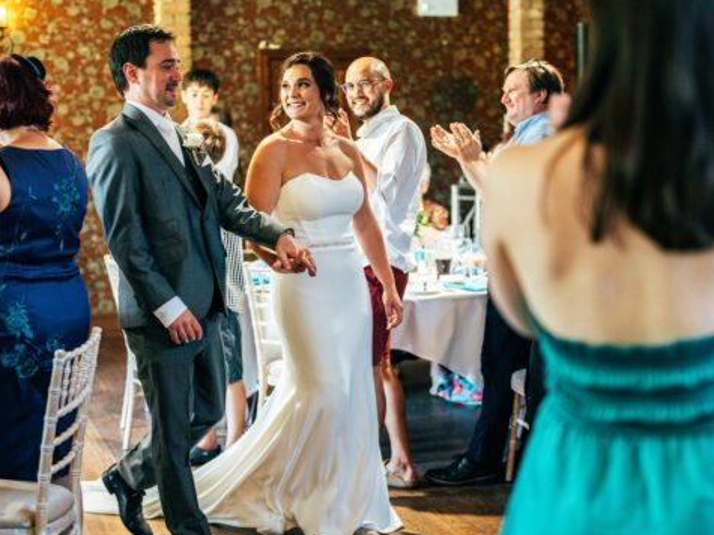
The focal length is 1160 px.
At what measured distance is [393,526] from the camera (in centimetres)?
424

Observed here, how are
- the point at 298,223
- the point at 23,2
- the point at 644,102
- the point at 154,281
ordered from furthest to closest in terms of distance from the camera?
the point at 23,2, the point at 298,223, the point at 154,281, the point at 644,102

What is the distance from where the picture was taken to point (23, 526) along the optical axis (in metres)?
2.89

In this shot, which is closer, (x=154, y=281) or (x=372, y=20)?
(x=154, y=281)

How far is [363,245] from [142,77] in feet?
4.15

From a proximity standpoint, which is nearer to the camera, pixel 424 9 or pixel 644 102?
pixel 644 102

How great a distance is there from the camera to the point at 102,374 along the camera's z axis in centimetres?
761

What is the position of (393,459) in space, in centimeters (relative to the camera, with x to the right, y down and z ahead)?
(15, 82, 493)

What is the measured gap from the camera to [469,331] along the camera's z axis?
5278mm

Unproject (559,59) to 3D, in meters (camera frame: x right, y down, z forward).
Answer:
(1.98, -2.03, 11.30)

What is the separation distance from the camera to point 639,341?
4.95 feet

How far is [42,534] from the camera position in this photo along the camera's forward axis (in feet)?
9.50

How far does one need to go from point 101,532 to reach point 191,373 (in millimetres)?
1045

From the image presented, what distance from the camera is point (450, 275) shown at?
19.2ft

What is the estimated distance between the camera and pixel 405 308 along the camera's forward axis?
5.21 meters

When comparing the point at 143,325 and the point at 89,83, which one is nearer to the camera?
the point at 143,325

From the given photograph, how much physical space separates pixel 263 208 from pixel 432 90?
22.7ft

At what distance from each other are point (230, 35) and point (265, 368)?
5727 millimetres

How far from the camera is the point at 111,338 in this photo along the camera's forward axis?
9.40 metres

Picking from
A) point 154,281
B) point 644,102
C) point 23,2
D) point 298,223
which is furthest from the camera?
point 23,2

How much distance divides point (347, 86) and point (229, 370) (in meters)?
1.41

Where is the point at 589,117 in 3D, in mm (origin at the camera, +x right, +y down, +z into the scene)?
(298, -191, 1485)

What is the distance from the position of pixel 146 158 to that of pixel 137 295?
0.40 m
